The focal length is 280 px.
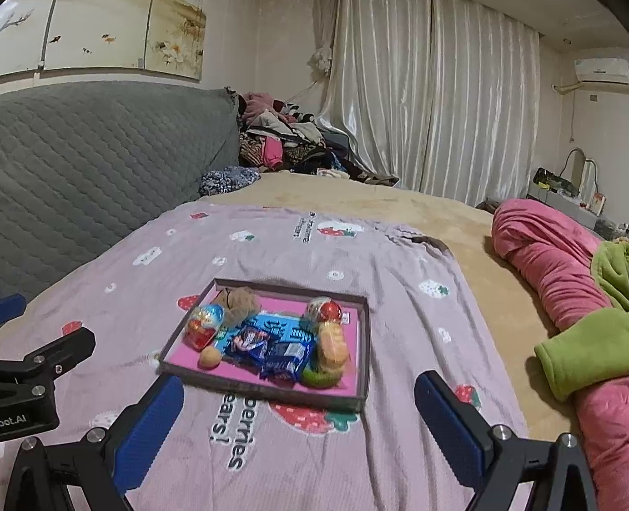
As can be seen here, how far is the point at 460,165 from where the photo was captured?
239.8 cm

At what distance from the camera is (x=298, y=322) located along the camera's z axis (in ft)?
1.57

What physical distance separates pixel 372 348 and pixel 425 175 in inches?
96.76

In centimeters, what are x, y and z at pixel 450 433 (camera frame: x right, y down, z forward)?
(4.7, 5.8, 7.2)

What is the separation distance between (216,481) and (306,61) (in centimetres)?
296.8

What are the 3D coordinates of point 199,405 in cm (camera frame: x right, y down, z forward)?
(-15.5, 19.8, 31.2)

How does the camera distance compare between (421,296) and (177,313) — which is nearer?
(177,313)

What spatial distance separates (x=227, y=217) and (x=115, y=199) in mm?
407

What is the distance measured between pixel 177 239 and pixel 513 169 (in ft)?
10.13

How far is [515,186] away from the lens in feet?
7.79

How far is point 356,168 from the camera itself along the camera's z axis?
2.20 m

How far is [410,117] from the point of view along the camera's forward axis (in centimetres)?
228.6

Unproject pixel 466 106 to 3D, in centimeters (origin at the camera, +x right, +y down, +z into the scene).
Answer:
(146.2, -149.0, 212.5)

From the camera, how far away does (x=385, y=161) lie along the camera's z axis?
250.0 cm

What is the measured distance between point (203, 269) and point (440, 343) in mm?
518

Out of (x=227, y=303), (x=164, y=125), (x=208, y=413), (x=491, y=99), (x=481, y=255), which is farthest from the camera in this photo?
(x=491, y=99)

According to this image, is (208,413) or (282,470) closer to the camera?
(282,470)

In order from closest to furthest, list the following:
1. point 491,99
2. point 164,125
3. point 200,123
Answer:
1. point 164,125
2. point 200,123
3. point 491,99

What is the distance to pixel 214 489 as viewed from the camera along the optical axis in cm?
20.2

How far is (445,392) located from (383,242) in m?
0.74

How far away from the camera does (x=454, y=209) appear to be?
1.32 meters

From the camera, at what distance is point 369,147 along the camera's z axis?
96.70 inches

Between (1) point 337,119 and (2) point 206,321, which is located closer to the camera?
(2) point 206,321
